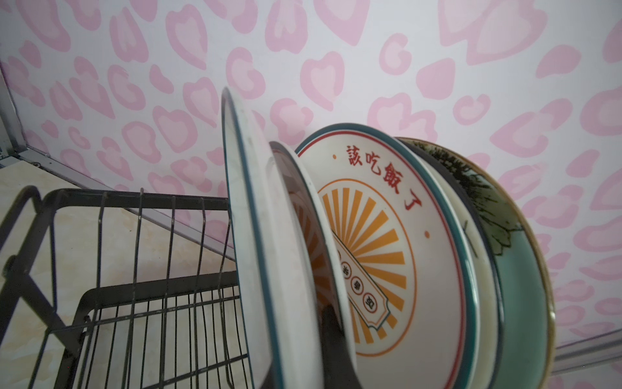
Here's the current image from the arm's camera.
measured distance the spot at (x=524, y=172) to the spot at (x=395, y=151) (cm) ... 31.0
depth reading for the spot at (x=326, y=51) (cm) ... 27.0
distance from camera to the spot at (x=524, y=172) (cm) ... 30.7
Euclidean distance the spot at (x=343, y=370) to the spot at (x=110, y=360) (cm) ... 36.9
